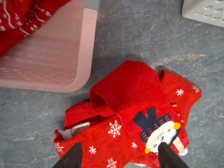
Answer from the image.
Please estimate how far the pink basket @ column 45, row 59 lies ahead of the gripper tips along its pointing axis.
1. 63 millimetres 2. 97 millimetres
2
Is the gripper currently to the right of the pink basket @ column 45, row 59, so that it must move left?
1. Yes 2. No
1
